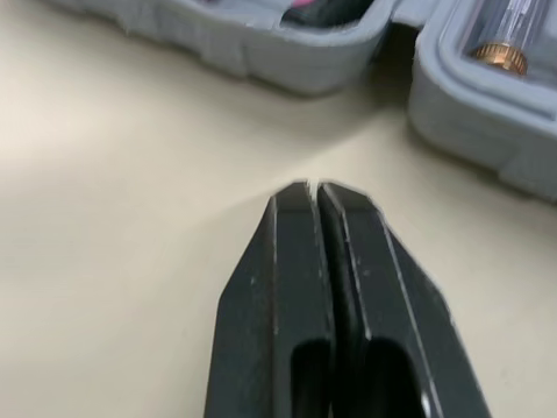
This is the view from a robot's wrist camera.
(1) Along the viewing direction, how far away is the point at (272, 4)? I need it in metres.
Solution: Approximately 0.129 metres
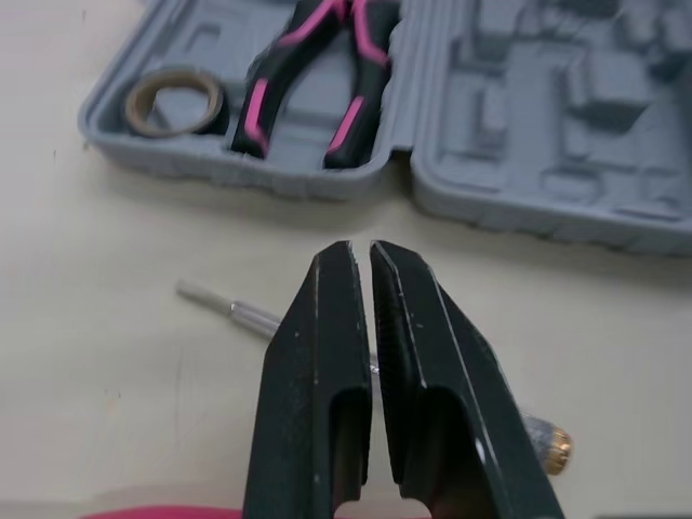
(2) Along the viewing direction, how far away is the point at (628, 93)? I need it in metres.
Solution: Approximately 0.184 metres
